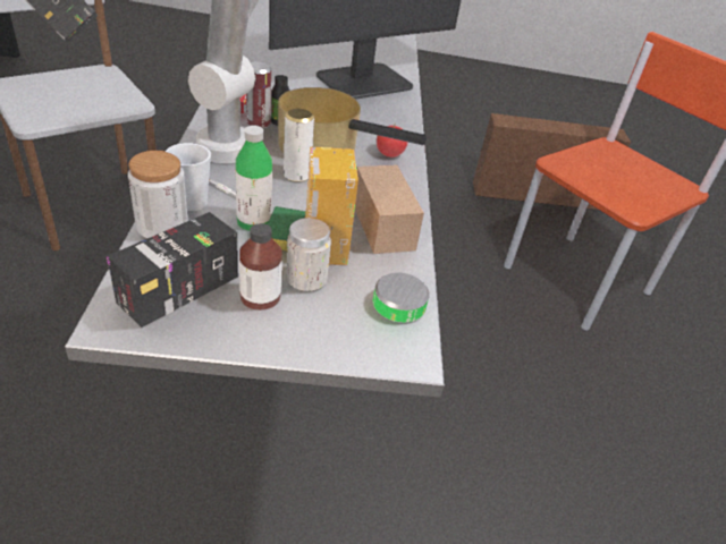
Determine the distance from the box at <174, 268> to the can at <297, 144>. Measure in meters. 0.40 m
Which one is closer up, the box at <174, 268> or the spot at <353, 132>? the box at <174, 268>
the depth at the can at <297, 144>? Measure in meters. 1.15 m
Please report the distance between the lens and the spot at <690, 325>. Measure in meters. 2.23 m
